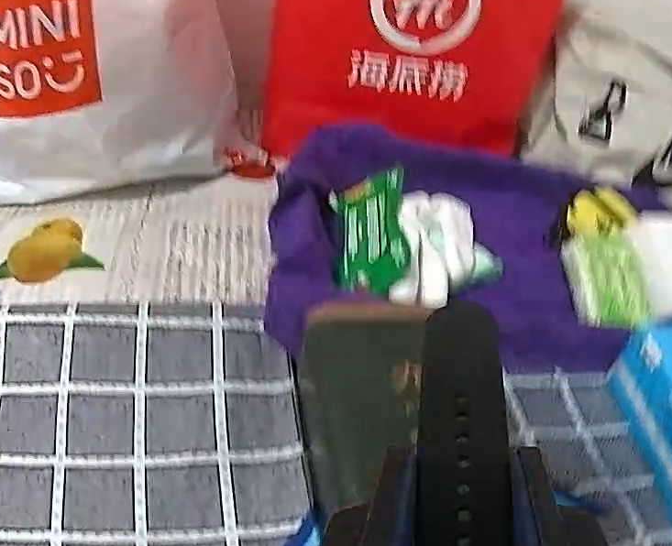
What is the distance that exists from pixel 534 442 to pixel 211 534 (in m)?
0.180

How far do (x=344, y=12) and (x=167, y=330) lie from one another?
0.267m

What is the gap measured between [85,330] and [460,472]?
0.241 m

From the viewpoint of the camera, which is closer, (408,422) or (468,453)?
(468,453)

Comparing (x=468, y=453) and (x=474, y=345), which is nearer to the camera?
(x=468, y=453)

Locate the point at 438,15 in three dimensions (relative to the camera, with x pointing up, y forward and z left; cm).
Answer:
(20.3, 40.3, -7.1)

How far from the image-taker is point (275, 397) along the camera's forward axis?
0.288 meters

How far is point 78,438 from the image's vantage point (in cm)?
25.4

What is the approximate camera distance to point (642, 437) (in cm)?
29.2

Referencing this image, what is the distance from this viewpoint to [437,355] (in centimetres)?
13.7

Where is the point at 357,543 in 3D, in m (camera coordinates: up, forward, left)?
(-0.043, 0.083, -0.002)

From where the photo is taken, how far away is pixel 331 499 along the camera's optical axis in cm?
21.0

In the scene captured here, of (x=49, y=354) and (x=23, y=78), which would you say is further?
(x=23, y=78)

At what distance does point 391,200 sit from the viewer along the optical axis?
1.189 feet

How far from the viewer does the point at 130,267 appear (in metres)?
0.358

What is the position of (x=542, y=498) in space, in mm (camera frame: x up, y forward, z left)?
(-39, 88, -35)

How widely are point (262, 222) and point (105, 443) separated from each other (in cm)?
20.6

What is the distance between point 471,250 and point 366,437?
198mm

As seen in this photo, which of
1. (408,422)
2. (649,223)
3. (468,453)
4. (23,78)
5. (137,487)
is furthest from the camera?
(649,223)

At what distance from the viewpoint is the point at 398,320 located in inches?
10.42

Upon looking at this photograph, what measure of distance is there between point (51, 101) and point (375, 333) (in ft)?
0.844

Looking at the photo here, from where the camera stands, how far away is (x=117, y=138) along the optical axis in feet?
1.181

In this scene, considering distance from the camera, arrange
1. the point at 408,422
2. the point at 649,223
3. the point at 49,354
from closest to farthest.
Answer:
the point at 408,422 < the point at 49,354 < the point at 649,223
